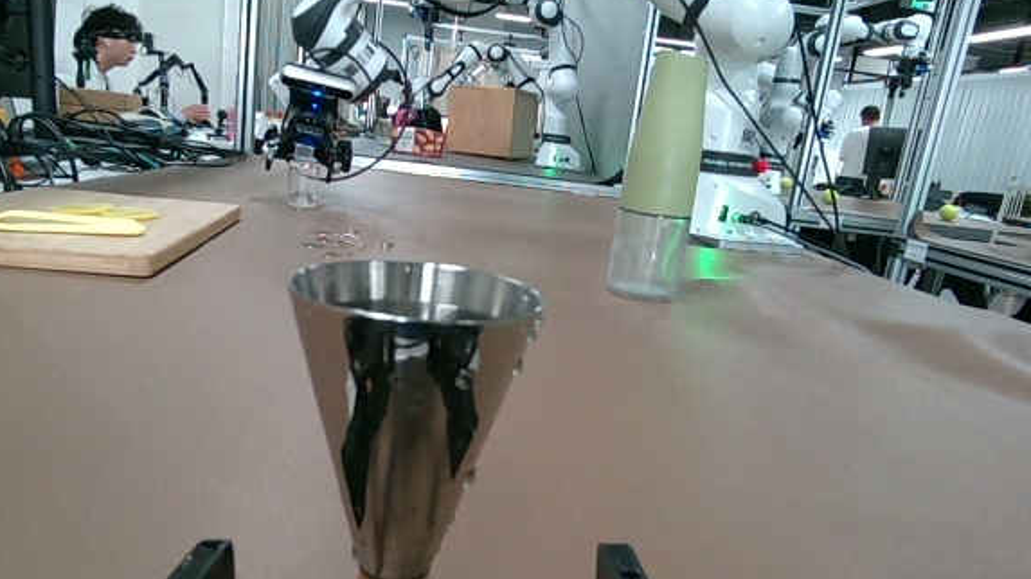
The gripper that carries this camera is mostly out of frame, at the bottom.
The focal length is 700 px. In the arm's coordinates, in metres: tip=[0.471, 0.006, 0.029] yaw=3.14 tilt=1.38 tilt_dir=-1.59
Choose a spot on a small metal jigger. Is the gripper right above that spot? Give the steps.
Small metal jigger: pixel (412, 346)
Spot straight below the gripper: (417, 561)
Offset right in the picture ≈ -0.004 m
Offset up in the picture ≈ -0.038 m (as if seen from straight overhead; perspective puts the point's pixel above the landing spot)
Picture right, in the arm's axes = (cos(yaw), sin(yaw)) = (cos(3.14), sin(3.14)) = (-1.000, 0.002)
Picture up, in the arm's axes = (-sin(yaw), cos(yaw)) = (-0.002, -1.000)
Move = offset right * picture right + offset up * picture up = -0.004 * (-1.000, 0.002) + (-0.038) * (-0.002, -1.000) = (0.004, 0.038) m
New position = tip + move = (0.471, 0.006) + (0.004, 0.038) = (0.475, 0.044) m
Distance to move = sqrt(0.004^2 + 0.038^2) = 0.038 m
Lined up (within 0.02 m)? 0.038 >= 0.02, so no
